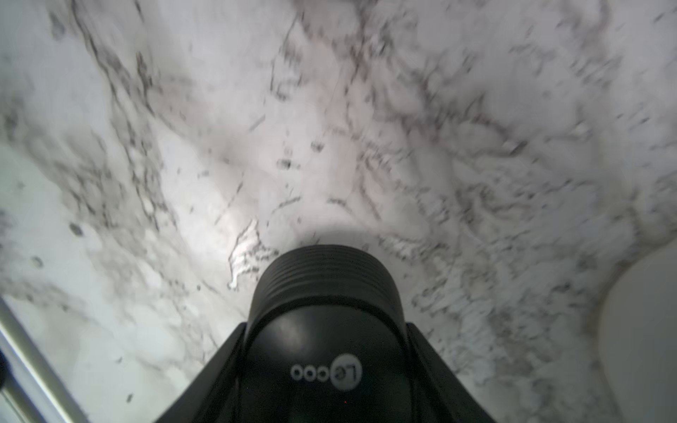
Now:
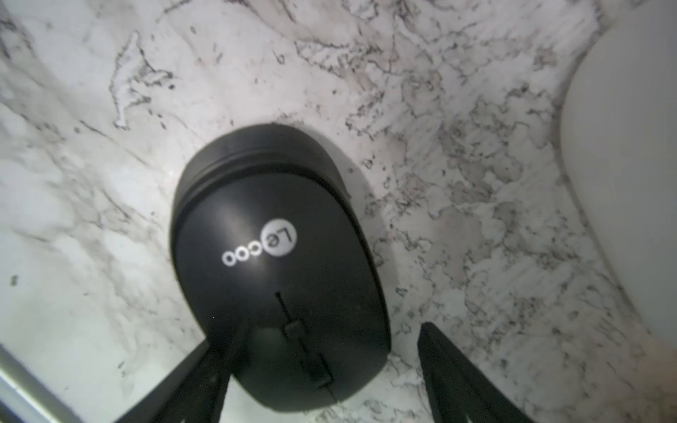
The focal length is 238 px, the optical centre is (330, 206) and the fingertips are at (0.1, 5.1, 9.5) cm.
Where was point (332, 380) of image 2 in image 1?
out of view
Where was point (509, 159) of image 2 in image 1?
[549, 343]
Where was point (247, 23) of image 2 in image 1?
[342, 218]
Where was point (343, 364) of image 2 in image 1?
out of view
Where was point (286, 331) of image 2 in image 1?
out of view
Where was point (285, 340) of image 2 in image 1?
out of view
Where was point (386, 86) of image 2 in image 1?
[449, 274]
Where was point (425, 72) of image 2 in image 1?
[482, 266]
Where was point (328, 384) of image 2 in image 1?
out of view
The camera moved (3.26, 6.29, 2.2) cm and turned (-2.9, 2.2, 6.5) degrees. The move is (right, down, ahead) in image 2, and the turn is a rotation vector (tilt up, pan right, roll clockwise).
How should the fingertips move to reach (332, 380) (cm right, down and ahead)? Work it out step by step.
Same point in image 1: out of view, so can't triangulate
Depth by eye ≈ 8.3 cm
Right of the camera ≈ 0.1 cm
Down from the camera ≈ 5.7 cm
Offset = (right, down, depth) - fingertips = (0.1, 5.7, 8.3) - (0.1, 5.1, 9.5) = (0.0, 0.6, -1.2) cm
Is that point where the fingertips would close? yes
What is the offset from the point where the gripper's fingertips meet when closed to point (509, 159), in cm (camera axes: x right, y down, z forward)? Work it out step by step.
Same point in image 1: (549, 343)
Lens distortion: small, but non-square pixels can throw off triangulation
Depth by eye ≈ 10.1 cm
Right of the camera ≈ 7.7 cm
Down from the camera ≈ -1.8 cm
Offset = (right, down, depth) - fingertips = (7.7, -1.8, 10.1) - (0.1, 5.1, 9.5) = (7.6, -6.9, 0.6) cm
Is that point where the fingertips would close? no
